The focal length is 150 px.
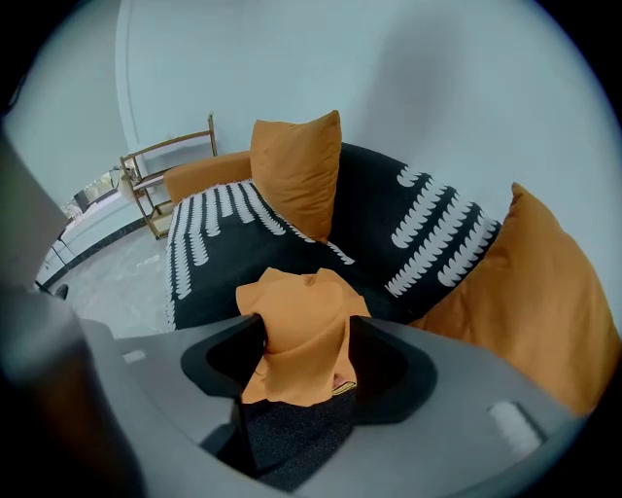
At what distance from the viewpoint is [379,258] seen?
0.354m

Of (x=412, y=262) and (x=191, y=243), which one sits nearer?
(x=412, y=262)

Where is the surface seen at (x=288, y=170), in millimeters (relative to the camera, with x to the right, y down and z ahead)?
(-67, -218, 389)

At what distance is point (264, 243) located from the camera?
43.8 centimetres

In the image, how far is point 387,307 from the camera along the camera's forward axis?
1.071 ft

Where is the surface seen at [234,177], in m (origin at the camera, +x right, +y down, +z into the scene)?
(-0.436, -0.394, 0.733)

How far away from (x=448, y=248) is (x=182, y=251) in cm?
71.2

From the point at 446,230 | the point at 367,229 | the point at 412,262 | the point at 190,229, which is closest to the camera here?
the point at 446,230

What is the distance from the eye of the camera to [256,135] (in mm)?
524

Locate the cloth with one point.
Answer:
(301, 337)

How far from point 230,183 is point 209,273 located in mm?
603

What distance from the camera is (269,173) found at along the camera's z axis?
467mm

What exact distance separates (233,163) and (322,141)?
2.081ft

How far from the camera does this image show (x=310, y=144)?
1.032 feet

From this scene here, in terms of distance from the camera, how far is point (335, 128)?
0.274 metres

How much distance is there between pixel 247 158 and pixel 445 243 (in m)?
0.941

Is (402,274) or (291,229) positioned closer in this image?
(402,274)

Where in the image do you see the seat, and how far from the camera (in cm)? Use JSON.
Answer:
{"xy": [219, 258], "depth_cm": 38.4}

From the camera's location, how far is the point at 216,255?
392 mm
